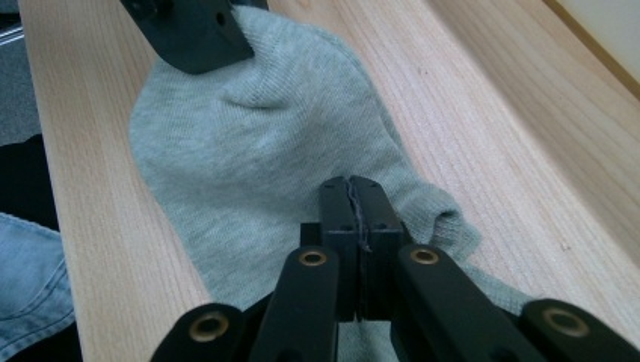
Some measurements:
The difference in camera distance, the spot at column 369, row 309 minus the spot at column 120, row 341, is -3.7cm.
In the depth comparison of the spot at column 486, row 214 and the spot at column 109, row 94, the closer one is the spot at column 486, row 214.
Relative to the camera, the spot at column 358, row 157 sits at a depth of 9.5cm.
